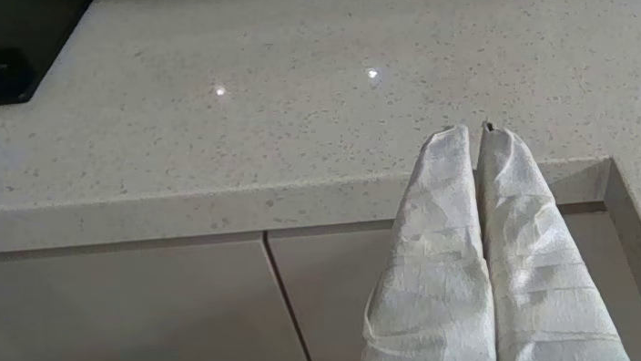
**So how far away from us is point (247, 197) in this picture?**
331 millimetres

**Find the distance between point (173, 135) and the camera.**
384 millimetres

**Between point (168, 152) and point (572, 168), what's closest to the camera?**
point (572, 168)

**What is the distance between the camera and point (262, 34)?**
457 millimetres

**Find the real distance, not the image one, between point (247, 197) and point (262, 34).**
174 millimetres

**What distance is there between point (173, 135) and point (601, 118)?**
263 millimetres

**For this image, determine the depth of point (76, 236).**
353 millimetres

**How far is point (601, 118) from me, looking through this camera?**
327 millimetres

